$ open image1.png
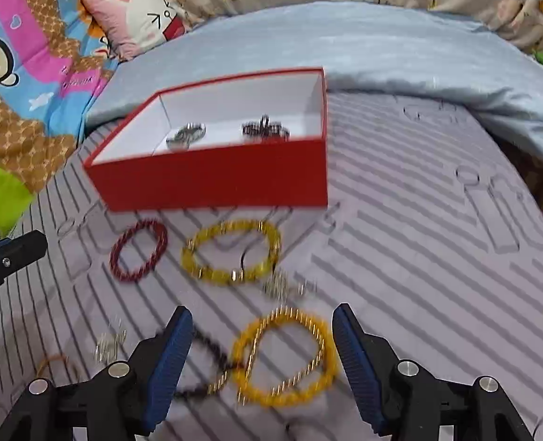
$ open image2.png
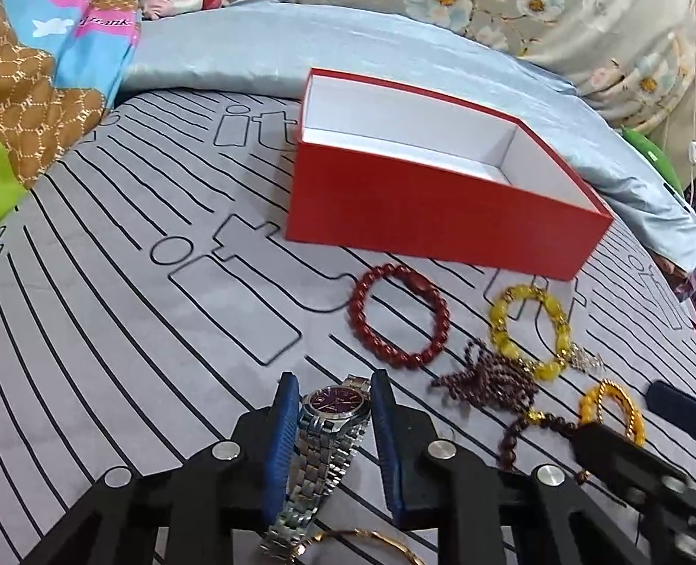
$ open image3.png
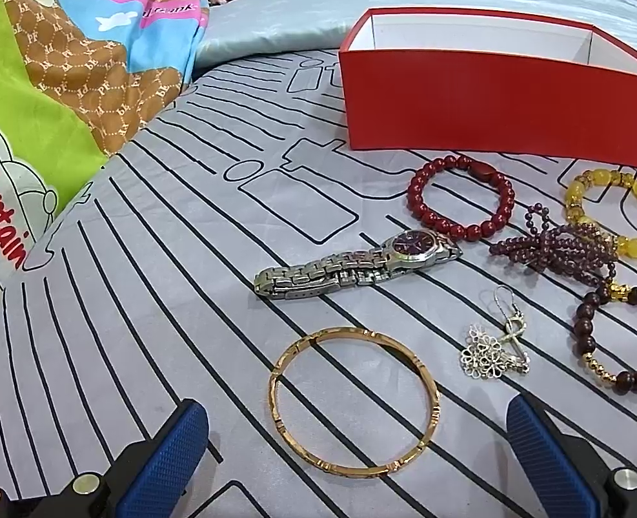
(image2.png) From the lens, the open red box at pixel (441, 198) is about 19.9 cm away.
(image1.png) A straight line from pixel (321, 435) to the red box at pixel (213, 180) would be 19.8 cm long.
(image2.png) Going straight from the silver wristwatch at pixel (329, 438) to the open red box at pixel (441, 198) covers 14.3 cm.
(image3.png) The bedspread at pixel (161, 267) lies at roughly 19.6 cm from the camera.
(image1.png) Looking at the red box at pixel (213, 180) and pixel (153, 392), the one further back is the red box at pixel (213, 180).
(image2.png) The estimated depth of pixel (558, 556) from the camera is 4.3 cm.
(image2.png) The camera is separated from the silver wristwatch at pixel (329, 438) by 11.8 cm.
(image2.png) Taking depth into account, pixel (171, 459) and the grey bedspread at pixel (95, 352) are 6.5 cm apart.
